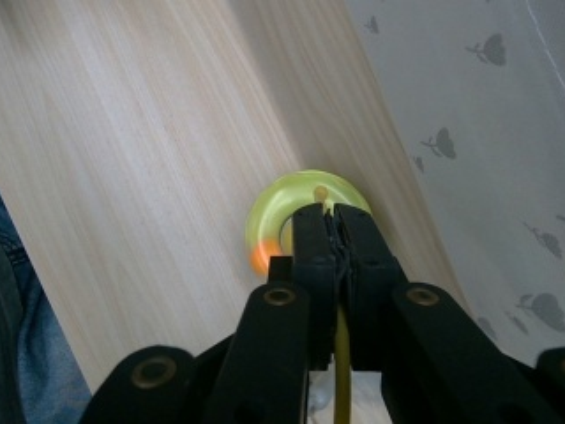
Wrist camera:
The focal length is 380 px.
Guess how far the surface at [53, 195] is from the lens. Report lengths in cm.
30.9
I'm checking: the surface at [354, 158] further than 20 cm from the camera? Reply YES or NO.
YES
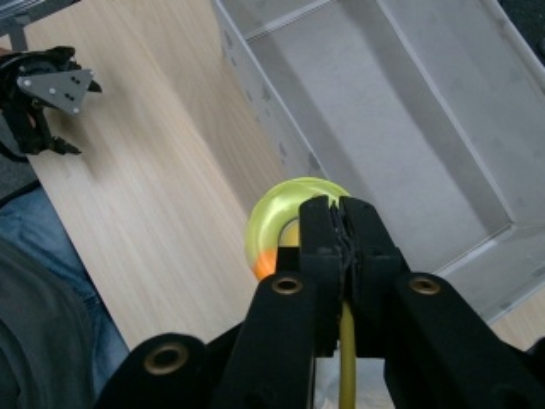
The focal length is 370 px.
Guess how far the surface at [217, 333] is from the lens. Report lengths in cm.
51.8
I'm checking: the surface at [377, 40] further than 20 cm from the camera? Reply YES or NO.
YES
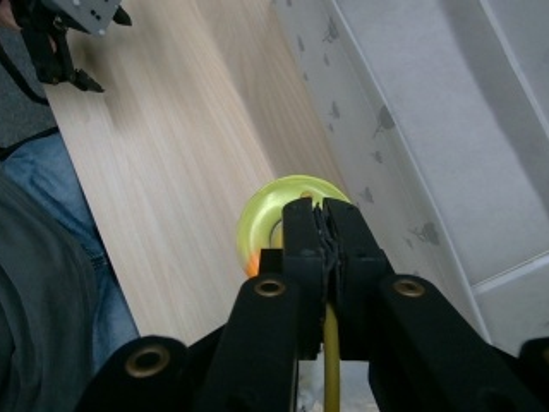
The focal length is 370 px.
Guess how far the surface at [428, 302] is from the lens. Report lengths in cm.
6.6
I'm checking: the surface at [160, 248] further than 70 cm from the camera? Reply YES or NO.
NO
